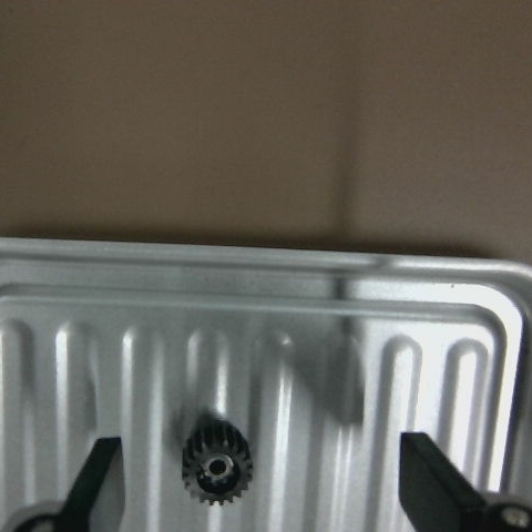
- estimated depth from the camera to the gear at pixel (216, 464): 16 centimeters
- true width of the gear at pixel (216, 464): 2 centimeters
